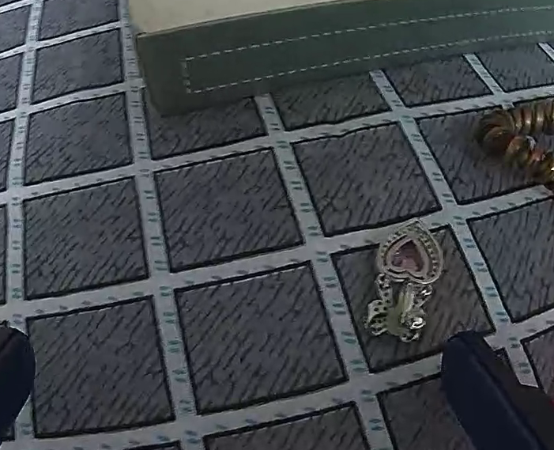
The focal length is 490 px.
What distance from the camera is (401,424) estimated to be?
4.33 inches

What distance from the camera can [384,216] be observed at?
5.45 inches

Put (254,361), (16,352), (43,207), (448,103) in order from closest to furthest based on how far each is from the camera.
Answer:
(16,352) → (254,361) → (43,207) → (448,103)

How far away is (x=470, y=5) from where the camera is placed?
5.88 inches

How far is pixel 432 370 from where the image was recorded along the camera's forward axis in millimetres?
117

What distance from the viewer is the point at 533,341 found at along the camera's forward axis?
119mm

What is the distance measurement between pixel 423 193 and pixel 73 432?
118 millimetres

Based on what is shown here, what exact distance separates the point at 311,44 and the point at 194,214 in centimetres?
6.5

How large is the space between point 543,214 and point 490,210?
0.065ft

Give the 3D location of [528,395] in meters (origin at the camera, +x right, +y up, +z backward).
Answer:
(0.048, -0.033, -0.081)

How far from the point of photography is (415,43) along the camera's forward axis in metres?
0.160

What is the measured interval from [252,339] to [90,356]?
42mm

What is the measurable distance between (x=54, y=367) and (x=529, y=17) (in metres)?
0.205

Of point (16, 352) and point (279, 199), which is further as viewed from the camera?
point (279, 199)

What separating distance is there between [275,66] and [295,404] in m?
0.101

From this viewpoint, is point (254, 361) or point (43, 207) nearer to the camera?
point (254, 361)

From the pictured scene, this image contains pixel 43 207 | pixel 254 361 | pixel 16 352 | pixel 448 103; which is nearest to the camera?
pixel 16 352

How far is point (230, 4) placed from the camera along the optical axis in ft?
0.596

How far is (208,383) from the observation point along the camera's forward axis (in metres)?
0.115

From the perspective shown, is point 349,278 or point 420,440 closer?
point 420,440

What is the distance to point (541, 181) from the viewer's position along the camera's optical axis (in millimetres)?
132

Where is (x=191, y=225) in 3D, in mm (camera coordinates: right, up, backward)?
(-24, 0, -137)

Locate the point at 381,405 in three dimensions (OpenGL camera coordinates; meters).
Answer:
(0.026, -0.044, -0.113)
